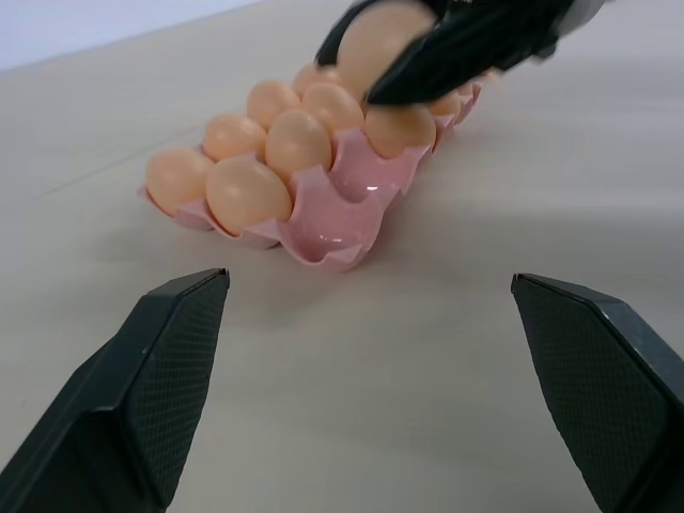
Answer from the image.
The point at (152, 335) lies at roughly 2.6 in from the camera.
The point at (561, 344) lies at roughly 3.2 in from the camera.
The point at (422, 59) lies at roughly 6.5 in from the camera.
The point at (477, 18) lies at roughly 6.2 in from the camera.
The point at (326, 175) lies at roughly 7.8 in from the camera.
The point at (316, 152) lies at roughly 7.8 in from the camera.
